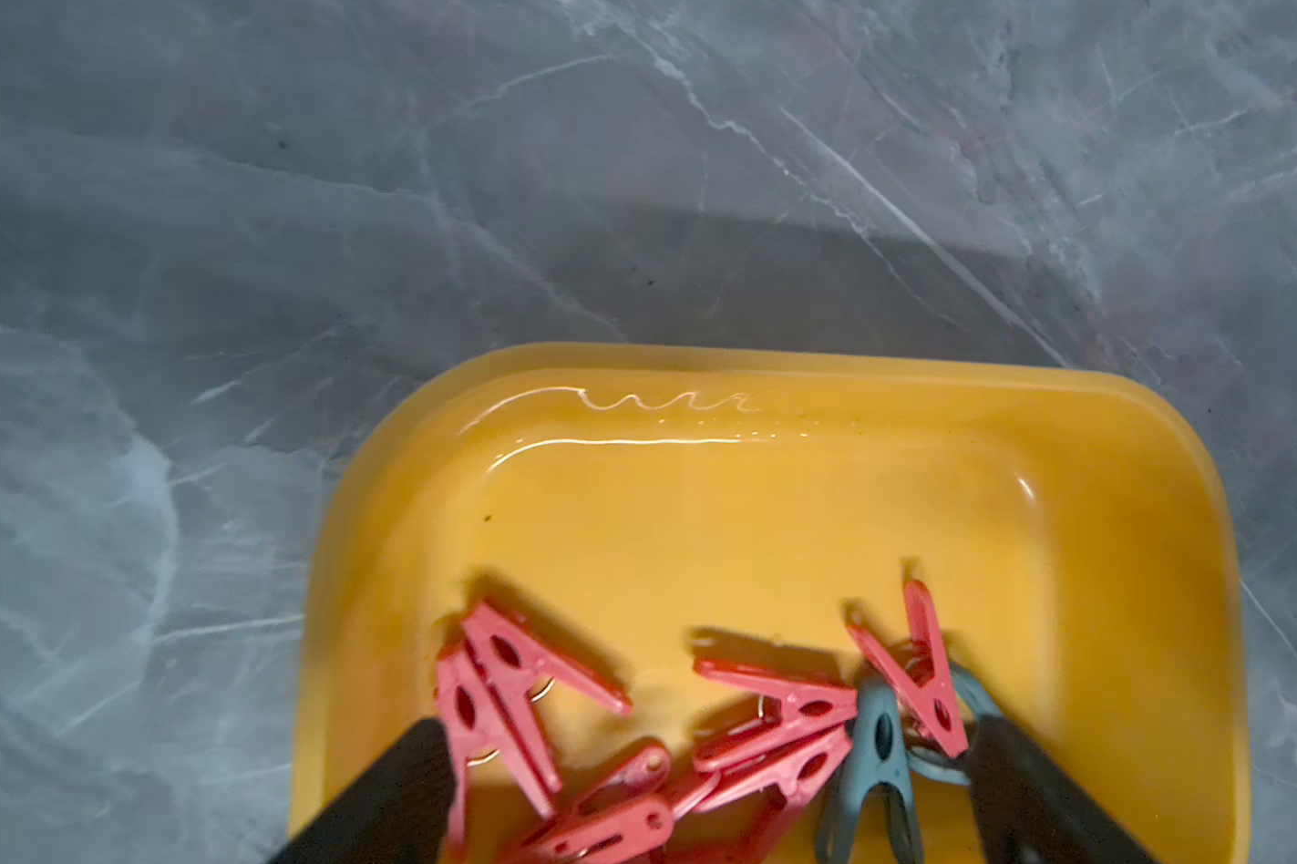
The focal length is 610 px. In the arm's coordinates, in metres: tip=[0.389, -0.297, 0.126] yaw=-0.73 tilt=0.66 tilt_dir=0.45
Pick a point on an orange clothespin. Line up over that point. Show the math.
Orange clothespin: pixel (931, 701)
Where the gripper would land: (631, 616)
Error right in the image ≈ 0.100 m
Error up in the image ≈ -0.030 m
Image right, in the arm's axes = (cos(yaw), sin(yaw)) = (cos(-0.73), sin(-0.73)) = (0.745, -0.667)
Image up, in the arm's axes = (-sin(yaw), cos(yaw)) = (0.667, 0.745)
Move = error right × image right + error up × image up = 0.100 × (0.745, -0.667) + (-0.030) × (0.667, 0.745) = (0.054, -0.089) m
Target = tip + move = (0.389, -0.297) + (0.054, -0.089) = (0.443, -0.386) m
Distance to move = √(0.054² + (-0.089)²) = 0.104 m
Lined up before moving (within 0.02 m)? 0.104 ≥ 0.02, so no
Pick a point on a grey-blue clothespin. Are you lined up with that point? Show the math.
Grey-blue clothespin: pixel (876, 769)
Where the gripper would land: (631, 616)
Error right in the image ≈ 0.079 m
Error up in the image ≈ -0.048 m
Image right, in the arm's axes = (cos(yaw), sin(yaw)) = (cos(-0.73), sin(-0.73)) = (0.745, -0.667)
Image up, in the arm's axes = (-sin(yaw), cos(yaw)) = (0.667, 0.745)
Move = error right × image right + error up × image up = 0.079 × (0.745, -0.667) + (-0.048) × (0.667, 0.745) = (0.027, -0.088) m
Target = tip + move = (0.389, -0.297) + (0.027, -0.088) = (0.416, -0.385) m
Distance to move = √(0.027² + (-0.088)²) = 0.092 m
Lined up (within 0.02 m)? 0.092 ≥ 0.02, so no
